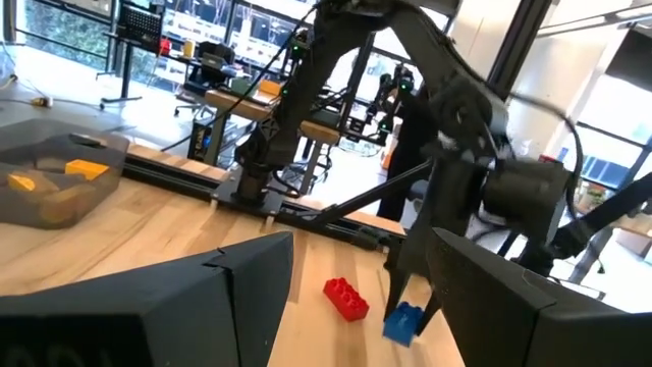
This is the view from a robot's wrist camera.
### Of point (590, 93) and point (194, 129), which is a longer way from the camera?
point (590, 93)

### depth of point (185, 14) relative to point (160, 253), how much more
My estimate is 3.36 meters.

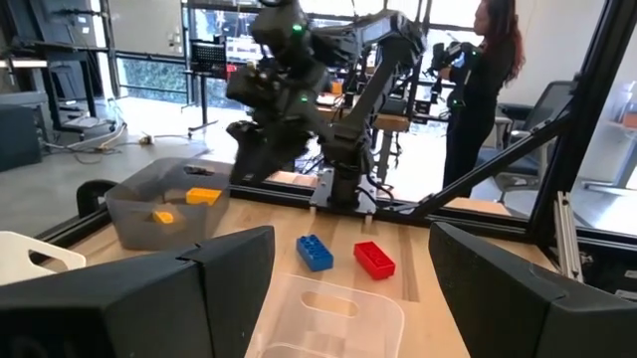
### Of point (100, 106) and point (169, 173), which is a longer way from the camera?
point (100, 106)

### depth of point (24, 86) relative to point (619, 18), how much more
My estimate is 2.78 meters.

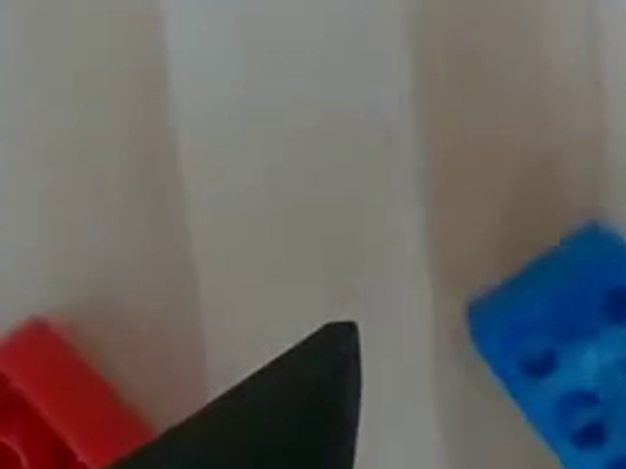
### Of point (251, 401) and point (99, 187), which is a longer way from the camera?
point (99, 187)

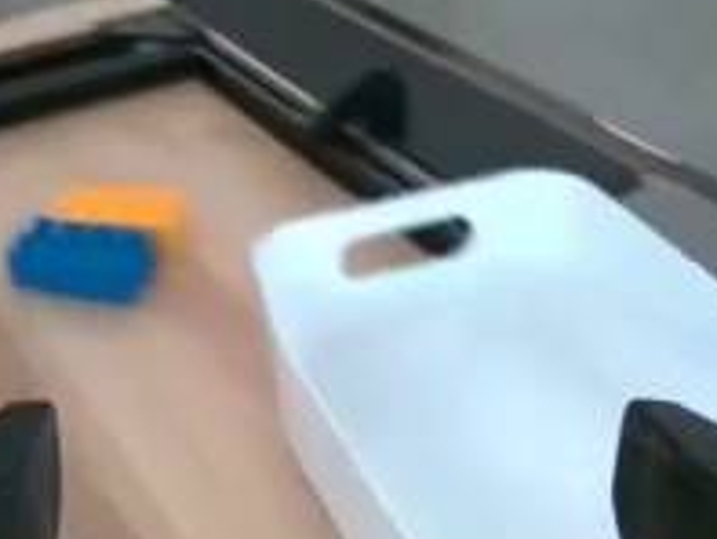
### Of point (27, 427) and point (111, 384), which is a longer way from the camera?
point (111, 384)

